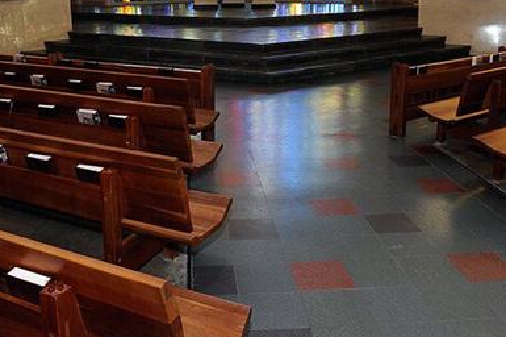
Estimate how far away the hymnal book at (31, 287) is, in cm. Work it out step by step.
Edge pixels: (6, 273), (46, 287)
Physical span: about 11.2 cm
Span in the image = sqrt((46 - 6)^2 + (287 - 273)^2) = 42 px
Focal length: about 600 px
Distance = focal length * physical span / span in the image = 600 * 11.2 / 42 = 160.0 cm
